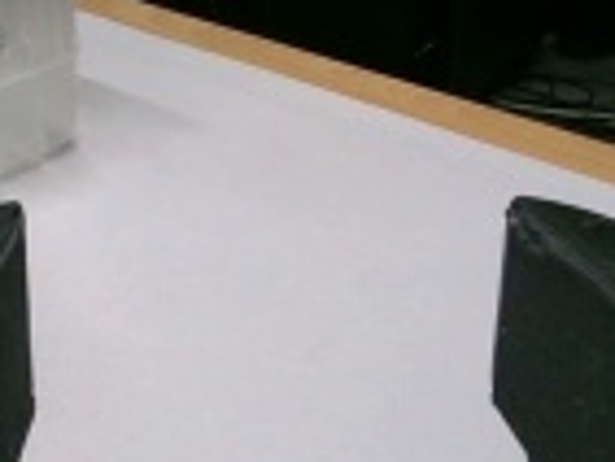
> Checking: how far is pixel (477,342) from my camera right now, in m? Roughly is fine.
0.35m
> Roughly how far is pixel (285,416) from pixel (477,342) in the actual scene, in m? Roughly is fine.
0.08m
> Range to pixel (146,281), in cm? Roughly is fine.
38cm
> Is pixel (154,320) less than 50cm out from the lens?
yes
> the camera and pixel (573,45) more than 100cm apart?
yes
